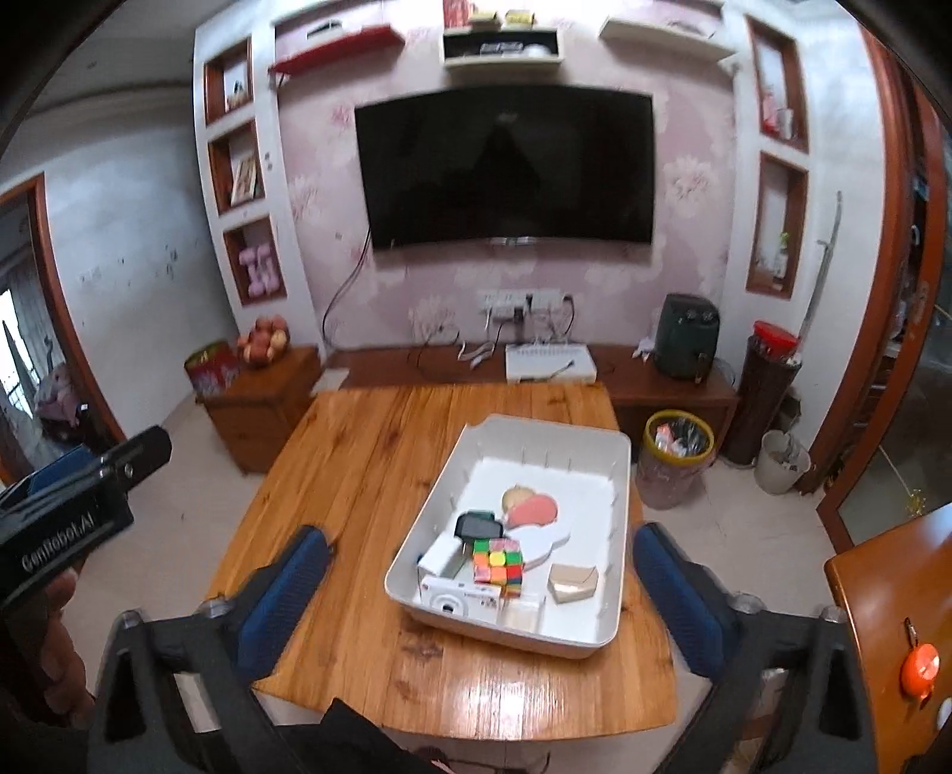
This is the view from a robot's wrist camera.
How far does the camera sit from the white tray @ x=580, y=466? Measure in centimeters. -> 56.7 cm.
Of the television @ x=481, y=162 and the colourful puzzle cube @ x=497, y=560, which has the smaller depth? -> The colourful puzzle cube.
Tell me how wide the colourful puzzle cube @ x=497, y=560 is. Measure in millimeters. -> 60 mm.
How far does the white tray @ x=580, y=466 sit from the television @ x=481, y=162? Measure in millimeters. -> 1042 mm.
